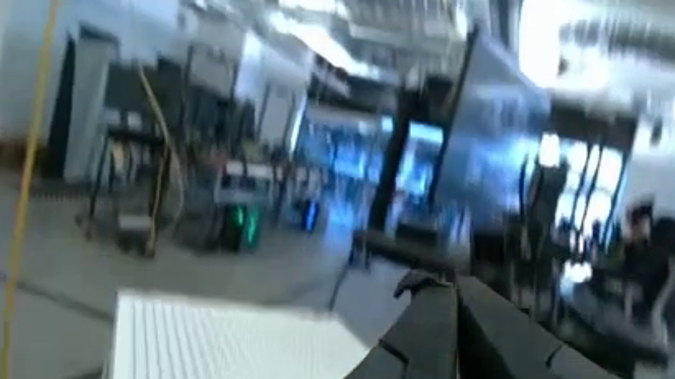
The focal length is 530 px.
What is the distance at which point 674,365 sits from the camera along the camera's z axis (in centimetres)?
95.5

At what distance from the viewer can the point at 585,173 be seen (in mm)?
4292

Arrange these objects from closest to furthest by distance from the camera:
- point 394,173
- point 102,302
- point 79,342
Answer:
1. point 394,173
2. point 79,342
3. point 102,302

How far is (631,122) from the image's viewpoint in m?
4.206

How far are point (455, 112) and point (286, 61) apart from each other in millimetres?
4510

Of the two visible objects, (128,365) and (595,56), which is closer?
(128,365)

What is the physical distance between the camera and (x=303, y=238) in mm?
5607

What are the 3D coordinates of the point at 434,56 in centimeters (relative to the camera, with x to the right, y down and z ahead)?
(96.2, -130.7, 518.0)

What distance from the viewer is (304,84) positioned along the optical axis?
18.016ft

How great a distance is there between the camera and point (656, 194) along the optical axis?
418.4cm

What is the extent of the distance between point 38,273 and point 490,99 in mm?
3226

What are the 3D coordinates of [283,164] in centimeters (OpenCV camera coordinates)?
(-53.4, -25.1, 557.0)

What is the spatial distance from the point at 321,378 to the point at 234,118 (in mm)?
5276

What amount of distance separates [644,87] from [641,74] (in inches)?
4.49

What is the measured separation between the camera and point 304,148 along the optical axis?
5.538 m

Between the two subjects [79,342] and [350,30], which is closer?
[79,342]

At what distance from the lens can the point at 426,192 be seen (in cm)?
122.1

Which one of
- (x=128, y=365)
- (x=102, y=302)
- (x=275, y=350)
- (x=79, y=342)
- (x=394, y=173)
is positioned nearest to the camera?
(x=128, y=365)

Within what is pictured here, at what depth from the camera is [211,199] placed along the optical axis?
17.573 ft

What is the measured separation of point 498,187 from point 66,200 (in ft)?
17.499

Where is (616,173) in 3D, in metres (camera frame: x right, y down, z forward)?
(2.380, -0.143, 4.278)

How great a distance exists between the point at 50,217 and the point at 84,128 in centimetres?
120.1

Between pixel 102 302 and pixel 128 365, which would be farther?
pixel 102 302
